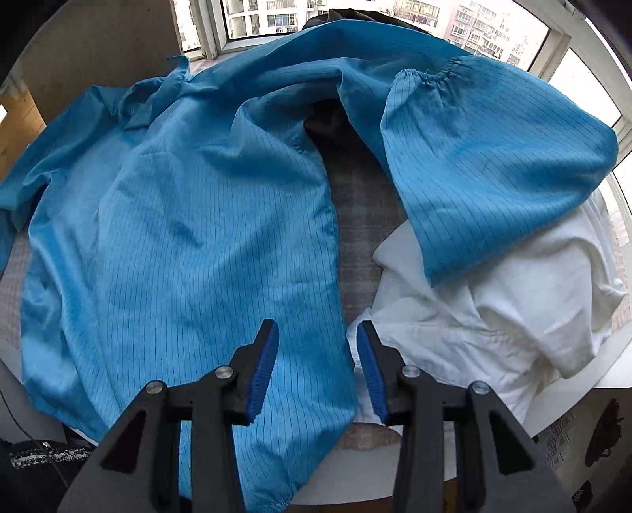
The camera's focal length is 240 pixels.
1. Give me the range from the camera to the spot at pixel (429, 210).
0.126 metres.
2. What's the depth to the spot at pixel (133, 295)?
0.139 metres.
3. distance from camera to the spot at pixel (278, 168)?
0.220 metres.
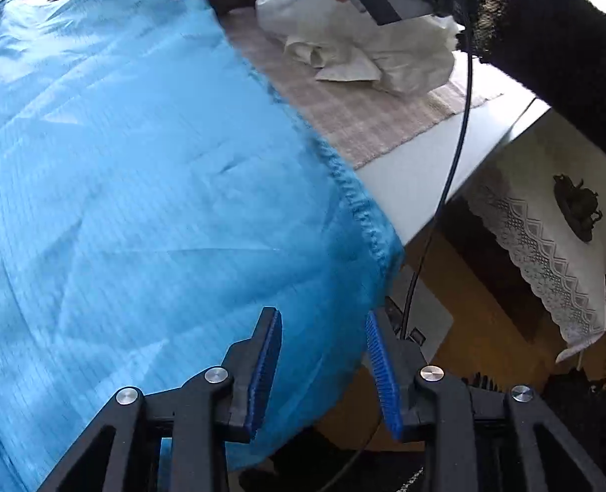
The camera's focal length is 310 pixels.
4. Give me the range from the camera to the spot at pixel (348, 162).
0.251 metres.
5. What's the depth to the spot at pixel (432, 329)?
0.737 metres.
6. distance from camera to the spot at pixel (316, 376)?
0.161 metres.
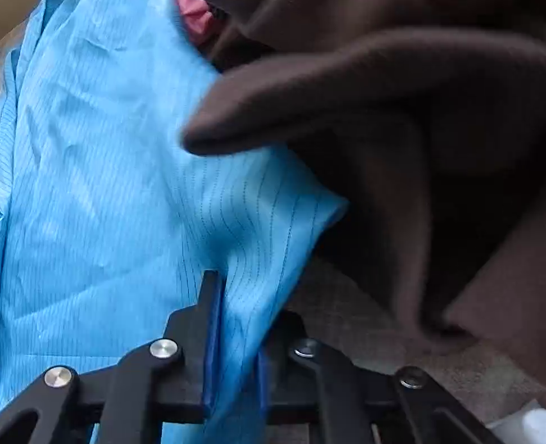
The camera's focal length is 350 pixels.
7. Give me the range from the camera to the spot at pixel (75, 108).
0.226 metres.
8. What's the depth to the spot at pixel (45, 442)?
0.046 metres.
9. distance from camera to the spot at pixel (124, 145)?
0.202 metres.
